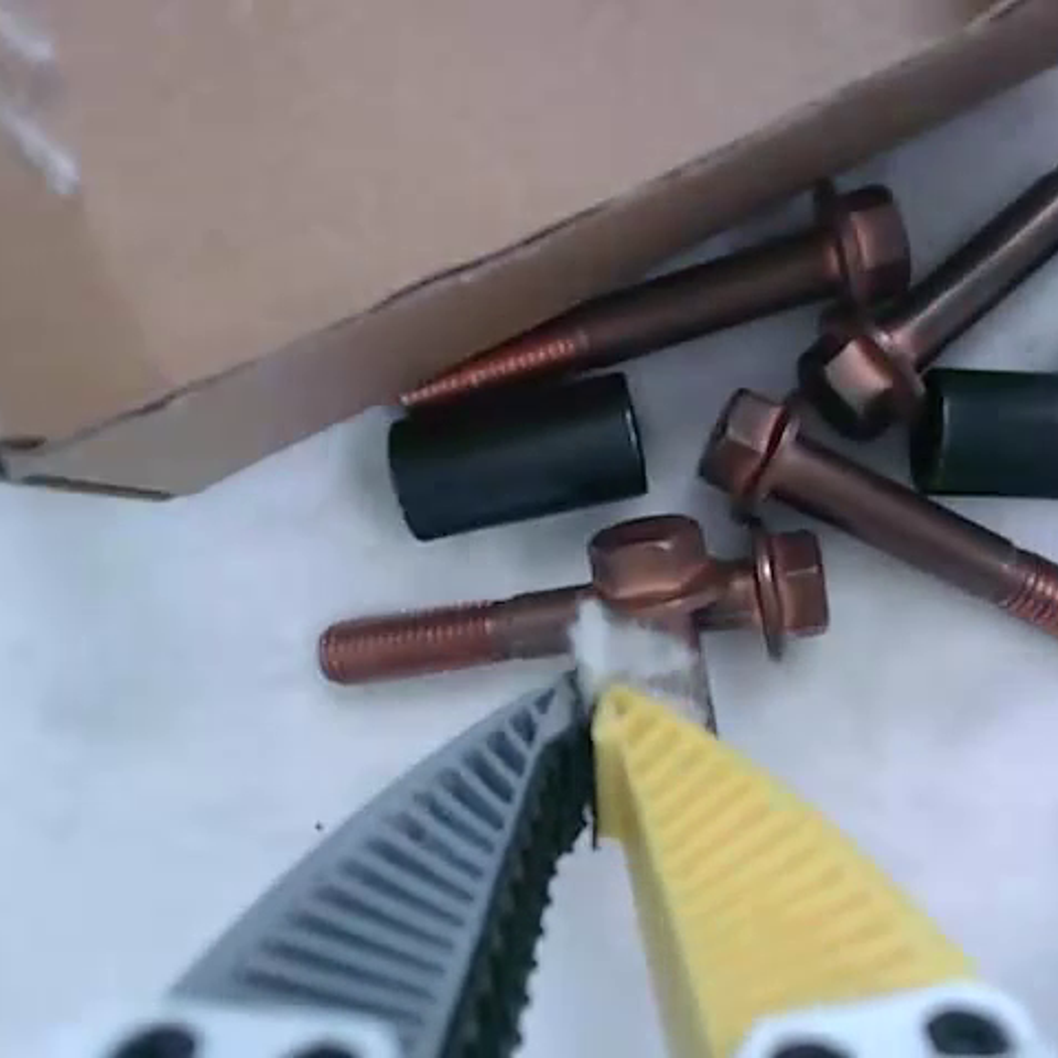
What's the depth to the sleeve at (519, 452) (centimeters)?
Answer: It's roughly 14.6 centimeters from the lens.
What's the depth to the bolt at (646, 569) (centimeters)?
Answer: It's roughly 14.3 centimeters from the lens.
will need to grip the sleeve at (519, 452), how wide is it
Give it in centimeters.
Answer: Roughly 2.1 centimeters.
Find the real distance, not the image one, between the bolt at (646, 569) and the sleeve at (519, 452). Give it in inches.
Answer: It comes to 1.0 inches.
